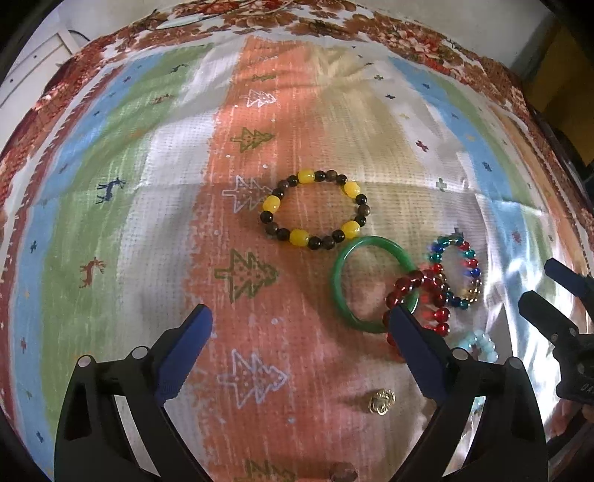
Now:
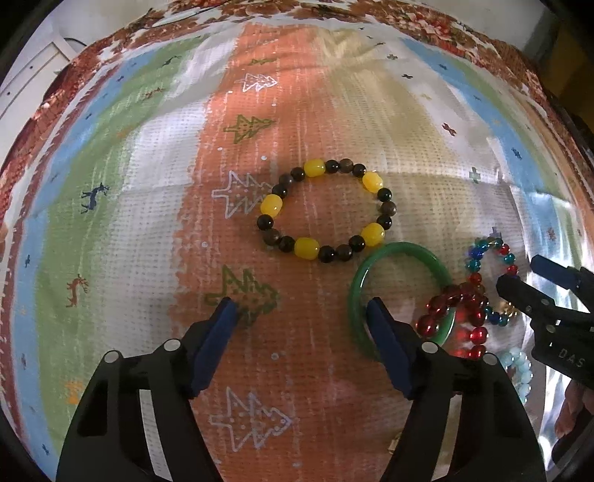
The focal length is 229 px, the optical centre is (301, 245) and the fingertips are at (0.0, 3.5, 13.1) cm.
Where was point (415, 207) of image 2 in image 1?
[386, 209]
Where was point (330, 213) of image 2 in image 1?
[317, 212]
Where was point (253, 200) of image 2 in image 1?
[256, 199]
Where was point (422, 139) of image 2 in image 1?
[396, 154]
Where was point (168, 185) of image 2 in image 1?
[183, 184]
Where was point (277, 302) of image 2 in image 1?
[276, 278]
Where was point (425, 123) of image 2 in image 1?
[400, 140]
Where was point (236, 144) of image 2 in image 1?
[242, 153]
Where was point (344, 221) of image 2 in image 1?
[328, 218]
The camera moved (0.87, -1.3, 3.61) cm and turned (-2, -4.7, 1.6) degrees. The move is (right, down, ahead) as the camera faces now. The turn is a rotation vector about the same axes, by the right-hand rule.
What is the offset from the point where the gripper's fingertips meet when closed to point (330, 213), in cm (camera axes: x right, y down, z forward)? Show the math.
In image 1: (317, 212)
Lens distortion: small
Without the rotation = (317, 212) rotated by (2, 4.7, -1.6) degrees = (335, 203)
Disparity in y = 203 − 213 = -10 px
Pixels from centre = 203 − 245 = -42 px
Depth = (focal length × move down − pixels from centre × move ahead) / disparity = (229 × (-1.3) − (-42) × 3.61) / (-10) = (-297.7 − (-151.62)) / (-10) = -146.08 / (-10) = 14.6 cm
Right of the camera = (x − centre x) × depth / focal length = (330 − 301) × 14.6 / 229 = 1.8 cm
Down from the camera = (y − centre y) × depth / focal length = (213 − 245) × 14.6 / 229 = -2.0 cm
From the fingertips = (right, down, depth) − fingertips = (1.8, -2.0, 14.6) − (0.0, 3.5, 13.1) = (1.8, -5.5, 1.5) cm
Between the fingers? no
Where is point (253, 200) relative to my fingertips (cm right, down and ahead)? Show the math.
In image 1: (256, 199)
Lens distortion: small
Without the rotation = (256, 199) rotated by (2, 4.7, -1.6) degrees = (274, 192)
Disparity in x = 274 − 253 = 21 px
Pixels from centre = 274 − 301 = -27 px
Depth = (focal length × move right − pixels from centre × move ahead) / disparity = (229 × 0.87 − (-27) × 3.61) / 21 = (199.23 − (-97.47)) / 21 = 296.7 / 21 = 14.1 cm
Right of the camera = (x − centre x) × depth / focal length = (253 − 301) × 14.1 / 229 = -3.0 cm
Down from the camera = (y − centre y) × depth / focal length = (200 − 245) × 14.1 / 229 = -2.8 cm
From the fingertips = (right, down, depth) − fingertips = (-3.0, -2.8, 14.1) − (0.0, 3.5, 13.1) = (-3.0, -6.3, 1.0) cm
Between the fingers? no
